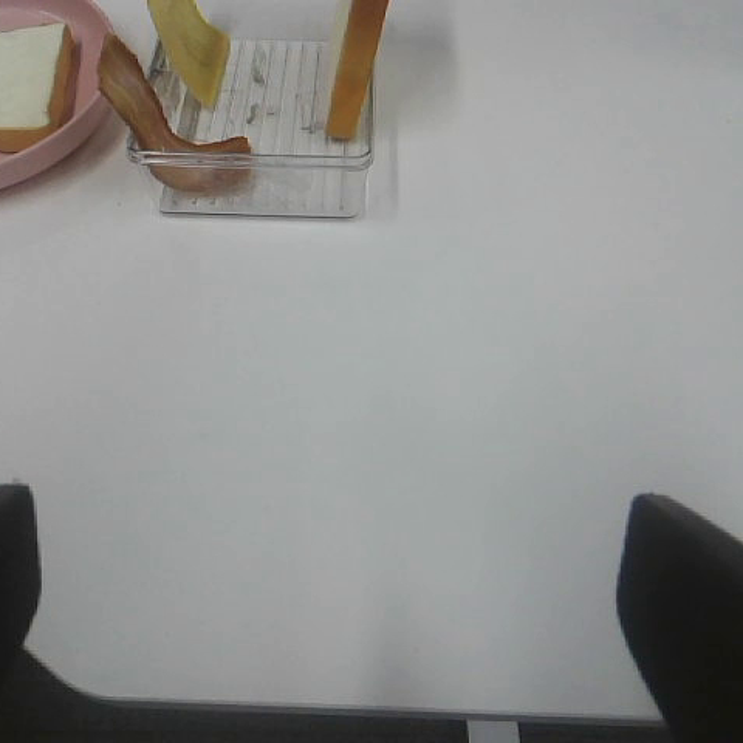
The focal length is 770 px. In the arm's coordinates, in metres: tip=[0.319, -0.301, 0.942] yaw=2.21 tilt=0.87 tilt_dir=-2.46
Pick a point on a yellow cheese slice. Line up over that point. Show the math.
Yellow cheese slice: at (197, 47)
Spot straight below the gripper: (354, 684)
Gap right in the image: about -0.093 m
Gap up in the image: about 0.377 m
Image right, in the arm's axes = (cos(yaw), sin(yaw)) = (cos(2.21), sin(2.21)) = (-0.597, 0.803)
Image up, in the arm's axes = (-sin(yaw), cos(yaw)) = (-0.803, -0.597)
Move = gap right * image right + gap up * image up = -0.093 * (-0.597, 0.803) + 0.377 * (-0.803, -0.597) = (-0.247, -0.300) m
New position = tip + move = (0.319, -0.301) + (-0.247, -0.300) = (0.072, -0.601) m
Distance to move = sqrt((-0.247)^2 + (-0.300)^2) = 0.389 m
Lined up to begin with (within 0.02 m)? 0.389 >= 0.02, so no
